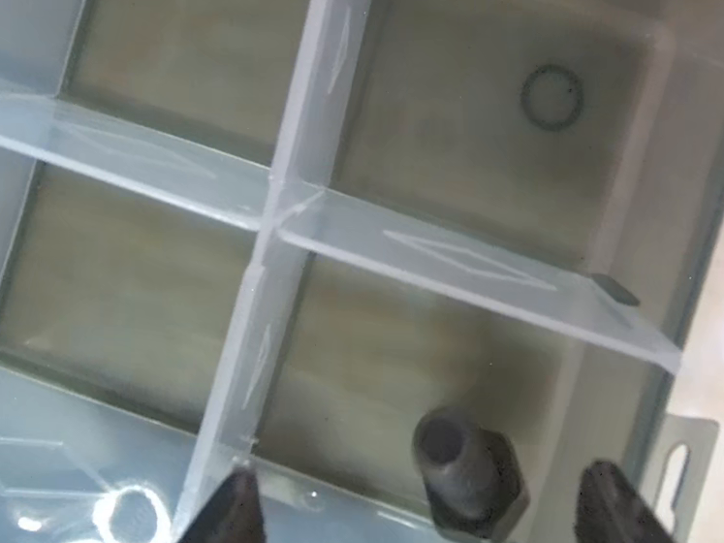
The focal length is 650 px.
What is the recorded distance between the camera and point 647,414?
121 mm

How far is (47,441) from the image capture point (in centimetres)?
15.9

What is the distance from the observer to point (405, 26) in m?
0.154

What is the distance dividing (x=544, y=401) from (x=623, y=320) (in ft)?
0.167

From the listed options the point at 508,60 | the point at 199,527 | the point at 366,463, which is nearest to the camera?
the point at 199,527

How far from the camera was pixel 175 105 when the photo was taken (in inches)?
6.51

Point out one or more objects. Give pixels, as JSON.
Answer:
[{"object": "black screw", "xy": [465, 484]}]

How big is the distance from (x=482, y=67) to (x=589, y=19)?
0.094 feet

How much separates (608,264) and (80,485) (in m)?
0.124

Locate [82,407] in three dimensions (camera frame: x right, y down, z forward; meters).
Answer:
(-0.067, 0.028, 0.176)

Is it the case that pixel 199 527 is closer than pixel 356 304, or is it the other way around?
pixel 199 527

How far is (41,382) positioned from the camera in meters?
0.180

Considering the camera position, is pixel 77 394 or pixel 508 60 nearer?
pixel 508 60

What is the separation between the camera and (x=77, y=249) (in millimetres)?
174

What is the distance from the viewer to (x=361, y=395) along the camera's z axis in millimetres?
172

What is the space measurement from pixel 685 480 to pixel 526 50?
0.304ft

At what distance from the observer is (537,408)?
168 millimetres

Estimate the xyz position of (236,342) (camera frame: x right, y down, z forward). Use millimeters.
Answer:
(-20, 10, 115)
